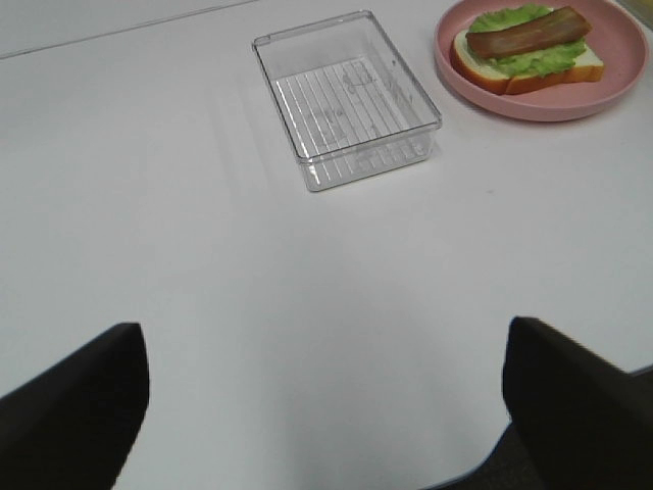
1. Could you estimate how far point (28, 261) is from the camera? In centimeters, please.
Approximately 43.7 centimeters.
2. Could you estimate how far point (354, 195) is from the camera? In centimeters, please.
Approximately 45.8 centimeters.
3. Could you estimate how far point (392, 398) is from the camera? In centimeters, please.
Approximately 34.6 centimeters.
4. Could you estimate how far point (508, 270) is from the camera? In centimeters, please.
Approximately 40.1 centimeters.
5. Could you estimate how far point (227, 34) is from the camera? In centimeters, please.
Approximately 62.1 centimeters.
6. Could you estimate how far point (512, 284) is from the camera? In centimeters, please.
Approximately 39.3 centimeters.
